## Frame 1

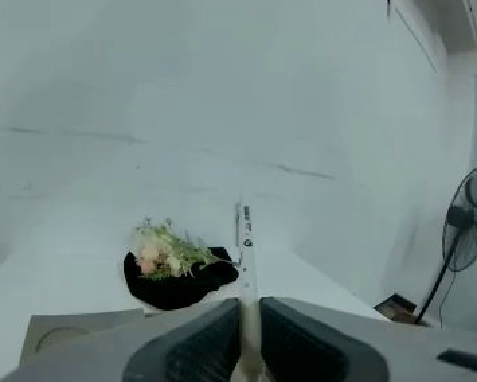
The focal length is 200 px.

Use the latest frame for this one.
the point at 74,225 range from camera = 42 centimeters
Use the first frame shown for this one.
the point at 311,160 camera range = 70 centimeters
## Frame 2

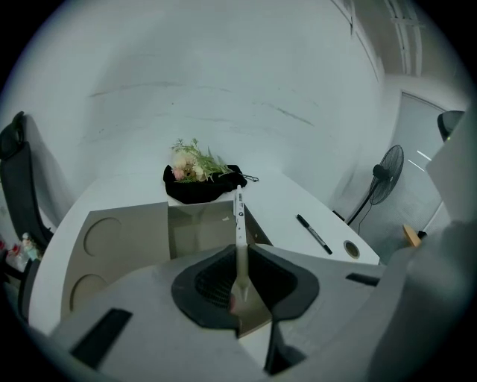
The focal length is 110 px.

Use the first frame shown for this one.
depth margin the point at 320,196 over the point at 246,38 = 26 centimeters
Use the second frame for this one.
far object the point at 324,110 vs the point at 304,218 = the point at 324,110
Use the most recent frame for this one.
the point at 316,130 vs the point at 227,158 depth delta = 8 centimeters
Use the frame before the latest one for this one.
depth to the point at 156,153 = 48 centimeters
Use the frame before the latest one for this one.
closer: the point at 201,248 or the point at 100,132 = the point at 100,132
